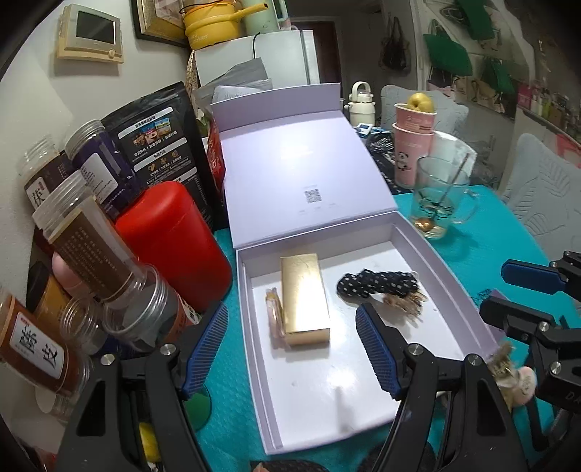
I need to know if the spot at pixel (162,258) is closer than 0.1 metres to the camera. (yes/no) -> no
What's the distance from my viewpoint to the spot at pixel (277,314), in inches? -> It's about 8.1 inches away.
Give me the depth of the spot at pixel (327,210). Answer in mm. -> About 274 millimetres.
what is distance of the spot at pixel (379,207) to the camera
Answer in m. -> Its depth is about 0.276 metres.
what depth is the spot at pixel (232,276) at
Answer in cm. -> That's 30.2 centimetres.
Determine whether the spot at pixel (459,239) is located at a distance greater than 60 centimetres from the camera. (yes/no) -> no
